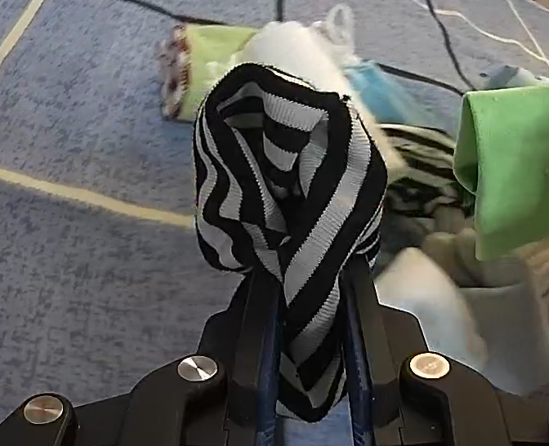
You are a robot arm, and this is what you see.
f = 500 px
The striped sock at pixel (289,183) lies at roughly 10.9 centimetres from the camera.
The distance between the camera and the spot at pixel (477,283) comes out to 21.2 centimetres.
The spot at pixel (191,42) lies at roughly 24.8 centimetres from the camera.
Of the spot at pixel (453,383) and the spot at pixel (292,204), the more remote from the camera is the spot at pixel (292,204).
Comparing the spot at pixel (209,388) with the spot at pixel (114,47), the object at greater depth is the spot at pixel (114,47).
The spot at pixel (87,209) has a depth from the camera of 20.9 centimetres.
